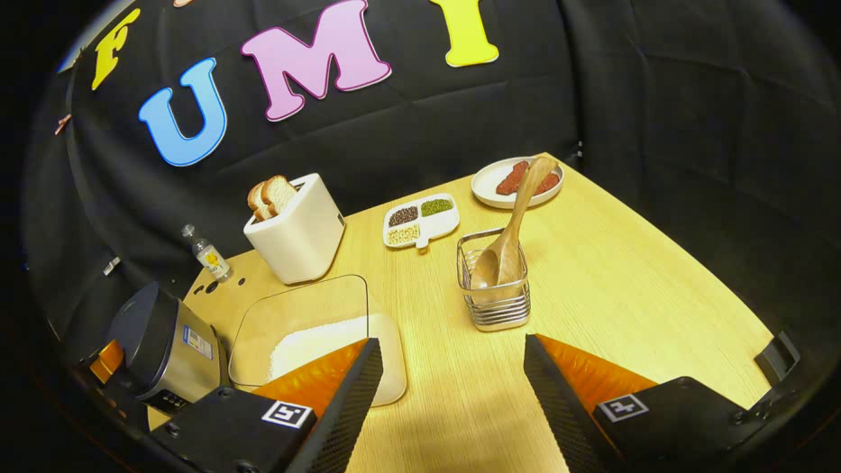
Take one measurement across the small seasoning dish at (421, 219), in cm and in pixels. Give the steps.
Physical size ≈ 16.4 cm
Edge pixels: (382, 235), (458, 211)
Apparent size = sqrt((458 - 382)^2 + (235 - 211)^2) = 80 px
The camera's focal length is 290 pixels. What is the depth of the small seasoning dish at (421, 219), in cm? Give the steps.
Depth = focal length * physical size / apparent size = 290 * 16.4 / 80 = 59.5 cm
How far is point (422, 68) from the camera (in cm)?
69.2
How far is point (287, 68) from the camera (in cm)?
56.1
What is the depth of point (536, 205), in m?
0.547
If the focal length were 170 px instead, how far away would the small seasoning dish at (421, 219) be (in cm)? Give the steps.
Depth = focal length * physical size / apparent size = 170 * 16.4 / 80 = 34.8 cm
